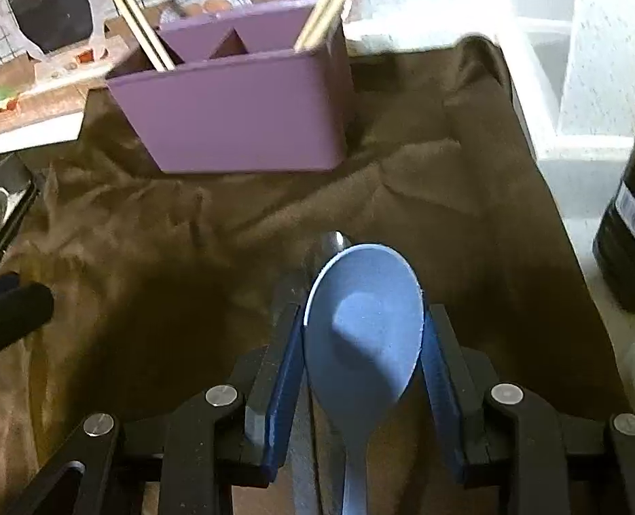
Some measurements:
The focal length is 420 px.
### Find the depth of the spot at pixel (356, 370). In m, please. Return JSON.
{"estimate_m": 0.124}

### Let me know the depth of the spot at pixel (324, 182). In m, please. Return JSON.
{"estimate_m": 0.299}

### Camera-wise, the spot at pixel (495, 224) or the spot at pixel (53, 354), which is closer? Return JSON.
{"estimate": "spot at pixel (495, 224)"}

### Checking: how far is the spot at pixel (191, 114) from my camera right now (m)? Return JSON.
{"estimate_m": 0.289}

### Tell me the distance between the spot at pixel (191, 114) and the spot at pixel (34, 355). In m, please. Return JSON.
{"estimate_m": 0.223}

